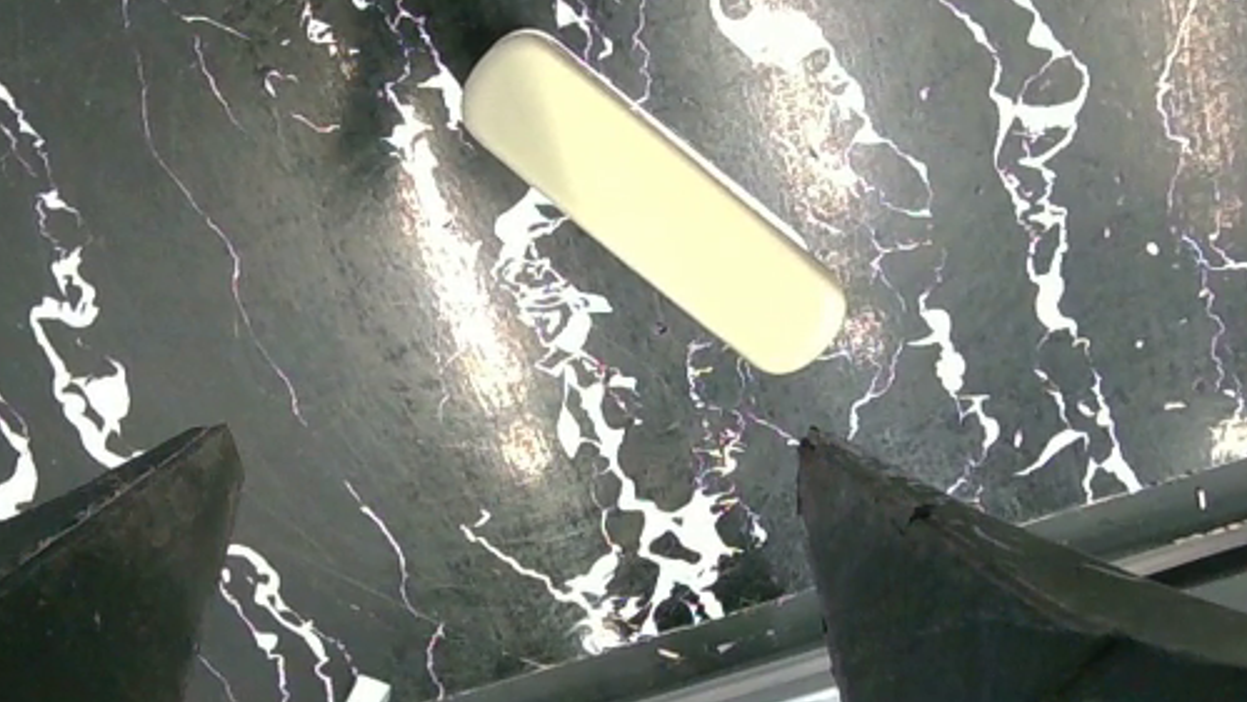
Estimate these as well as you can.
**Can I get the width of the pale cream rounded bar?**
Approximately 2.9 cm.

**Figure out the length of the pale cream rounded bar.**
Approximately 10.5 cm.

